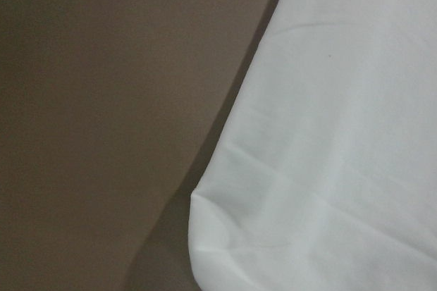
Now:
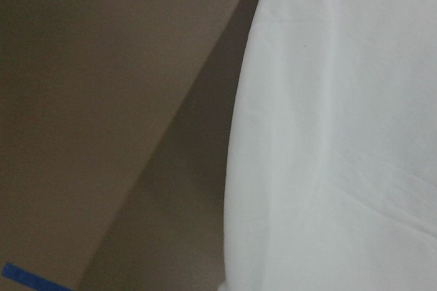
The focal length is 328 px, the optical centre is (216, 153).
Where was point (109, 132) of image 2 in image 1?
[88, 179]
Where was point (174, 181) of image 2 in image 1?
[170, 242]
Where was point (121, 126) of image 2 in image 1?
[104, 171]
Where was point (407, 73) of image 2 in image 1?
out of view
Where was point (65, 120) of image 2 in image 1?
[31, 163]
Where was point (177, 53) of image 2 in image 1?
[178, 80]
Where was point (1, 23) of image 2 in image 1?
out of view
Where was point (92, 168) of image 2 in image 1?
[64, 226]
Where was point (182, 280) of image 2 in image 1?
out of view
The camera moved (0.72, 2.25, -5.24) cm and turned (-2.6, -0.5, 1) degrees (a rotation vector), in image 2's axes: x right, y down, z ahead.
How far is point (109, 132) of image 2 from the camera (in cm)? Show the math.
Match in image 1: (88, 179)
Lens distortion: small
Corrected for the turn = (88, 179) rotated by (2.6, 0.5, -1) degrees = (92, 166)
Disparity in y = 166 - 132 = 34 px
Pixels from centre = 166 - 153 = 13 px
Depth = (focal length × move down - pixels from centre × move ahead) / disparity = (328 × 2.25 - 13 × (-5.24)) / 34 = (738 - (-68.12)) / 34 = 806.12 / 34 = 23.7 cm
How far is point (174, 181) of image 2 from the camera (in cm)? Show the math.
Match in image 1: (170, 242)
Lens distortion: small
Corrected for the turn = (170, 242) rotated by (2.6, 0.5, -1) degrees = (175, 227)
Disparity in y = 227 - 181 = 46 px
Pixels from centre = 227 - 153 = 74 px
Depth = (focal length × move down - pixels from centre × move ahead) / disparity = (328 × 2.25 - 74 × (-5.24)) / 46 = (738 - (-387.76)) / 46 = 1125.76 / 46 = 24.5 cm
